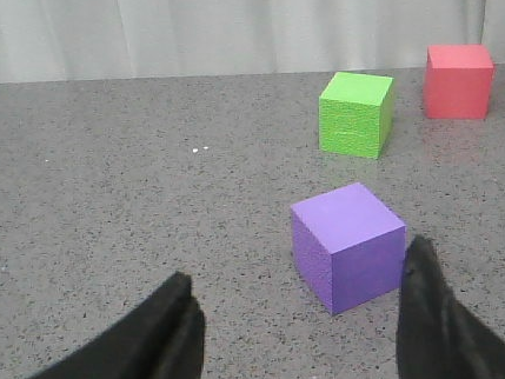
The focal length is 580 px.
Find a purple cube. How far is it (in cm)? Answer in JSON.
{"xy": [350, 239], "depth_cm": 38.2}
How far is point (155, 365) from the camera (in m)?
0.090
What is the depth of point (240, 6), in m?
0.695
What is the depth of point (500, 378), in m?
0.080
